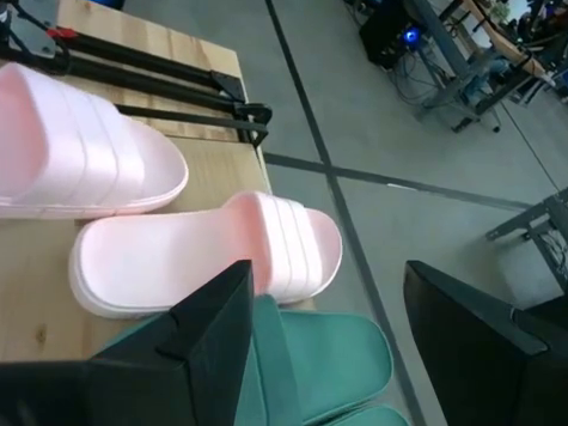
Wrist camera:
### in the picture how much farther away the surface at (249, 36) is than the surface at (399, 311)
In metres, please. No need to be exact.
approx. 0.6 meters

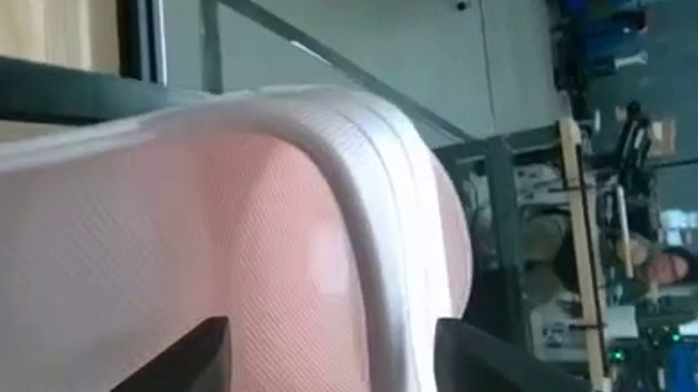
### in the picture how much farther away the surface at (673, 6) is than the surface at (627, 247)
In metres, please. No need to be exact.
approx. 2.0 meters

